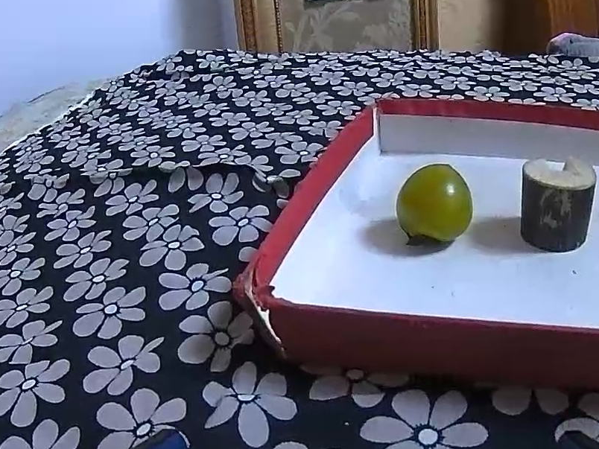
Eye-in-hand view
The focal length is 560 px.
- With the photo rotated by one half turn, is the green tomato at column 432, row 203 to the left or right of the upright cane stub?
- Right
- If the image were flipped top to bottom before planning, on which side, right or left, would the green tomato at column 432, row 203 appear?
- Right
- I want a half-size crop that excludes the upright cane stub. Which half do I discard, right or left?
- Right
